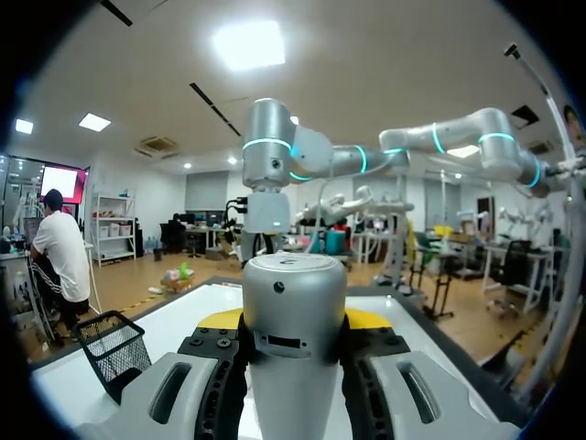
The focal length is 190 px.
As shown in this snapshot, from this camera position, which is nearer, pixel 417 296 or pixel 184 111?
pixel 417 296

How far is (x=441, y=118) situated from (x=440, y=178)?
2.246m

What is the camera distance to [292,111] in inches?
100.81

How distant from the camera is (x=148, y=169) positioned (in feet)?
12.907

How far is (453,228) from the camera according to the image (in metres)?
3.501

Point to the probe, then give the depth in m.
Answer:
[293, 321], 0.070 m

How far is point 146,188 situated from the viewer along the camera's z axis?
154.59 inches

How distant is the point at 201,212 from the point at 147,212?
164.8cm

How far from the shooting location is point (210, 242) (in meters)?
4.849

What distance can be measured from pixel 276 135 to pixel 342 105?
260.3cm

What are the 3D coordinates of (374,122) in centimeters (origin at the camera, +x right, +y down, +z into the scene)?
(125.3, -170.0, 265.2)

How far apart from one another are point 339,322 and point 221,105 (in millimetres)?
3033

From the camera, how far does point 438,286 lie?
152.0 centimetres

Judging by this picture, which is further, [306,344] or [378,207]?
[378,207]

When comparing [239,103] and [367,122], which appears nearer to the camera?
[239,103]

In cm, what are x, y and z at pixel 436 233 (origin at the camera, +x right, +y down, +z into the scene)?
(332.9, 15.4, 381.4)

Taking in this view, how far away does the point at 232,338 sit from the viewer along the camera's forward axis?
7.0cm

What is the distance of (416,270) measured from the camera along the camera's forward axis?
2157 mm
